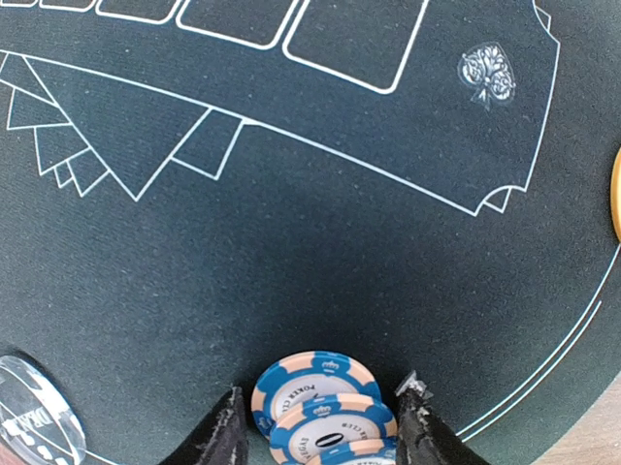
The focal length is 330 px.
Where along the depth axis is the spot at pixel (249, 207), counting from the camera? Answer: 8.6 cm
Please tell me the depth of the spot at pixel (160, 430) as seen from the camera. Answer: 9.3 cm
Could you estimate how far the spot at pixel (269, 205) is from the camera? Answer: 8.6 cm
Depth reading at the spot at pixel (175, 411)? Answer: 9.3 cm
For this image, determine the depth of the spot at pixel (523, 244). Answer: 8.8 cm
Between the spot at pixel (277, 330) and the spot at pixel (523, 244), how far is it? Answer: 7.9 cm
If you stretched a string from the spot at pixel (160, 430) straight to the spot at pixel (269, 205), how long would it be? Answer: 8.9 cm
